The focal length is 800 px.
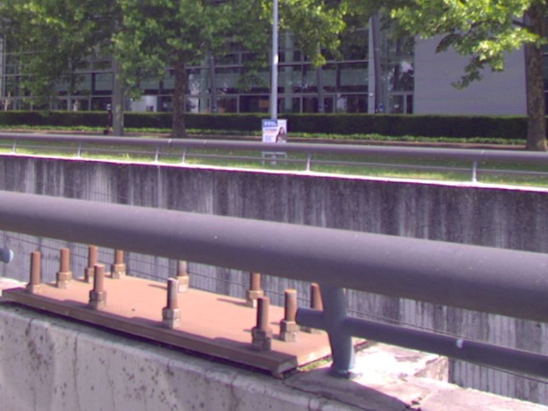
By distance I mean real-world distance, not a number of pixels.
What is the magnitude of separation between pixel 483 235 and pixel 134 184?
5862 mm

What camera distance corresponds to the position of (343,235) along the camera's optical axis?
36.4 feet

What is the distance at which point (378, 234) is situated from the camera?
35.3ft

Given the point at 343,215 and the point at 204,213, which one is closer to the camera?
the point at 343,215

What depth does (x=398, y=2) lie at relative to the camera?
20984 millimetres

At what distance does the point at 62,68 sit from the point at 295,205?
858 inches

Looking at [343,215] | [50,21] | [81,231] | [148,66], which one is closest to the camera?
[343,215]

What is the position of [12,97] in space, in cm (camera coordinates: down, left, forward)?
(-982, 2498, 7427)

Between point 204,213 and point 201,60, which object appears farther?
point 201,60

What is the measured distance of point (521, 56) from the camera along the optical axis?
17.7 metres

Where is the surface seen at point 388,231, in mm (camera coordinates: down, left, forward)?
(306, -1441, 10676)

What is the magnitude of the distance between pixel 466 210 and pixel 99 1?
20.2 metres

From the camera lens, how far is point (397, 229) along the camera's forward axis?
1057cm

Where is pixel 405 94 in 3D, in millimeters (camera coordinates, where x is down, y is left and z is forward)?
(-6234, -7487, 46797)

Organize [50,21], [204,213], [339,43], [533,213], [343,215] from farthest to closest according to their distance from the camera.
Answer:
1. [339,43]
2. [50,21]
3. [204,213]
4. [343,215]
5. [533,213]

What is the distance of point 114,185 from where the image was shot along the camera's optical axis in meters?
13.6

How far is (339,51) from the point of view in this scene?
33.4m

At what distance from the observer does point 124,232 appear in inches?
530

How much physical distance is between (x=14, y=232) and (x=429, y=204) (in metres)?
8.50

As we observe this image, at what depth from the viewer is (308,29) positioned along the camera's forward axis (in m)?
33.0

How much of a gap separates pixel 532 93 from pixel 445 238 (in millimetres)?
34767

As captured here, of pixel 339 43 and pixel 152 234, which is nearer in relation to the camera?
pixel 152 234

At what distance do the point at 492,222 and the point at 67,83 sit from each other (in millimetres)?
25906
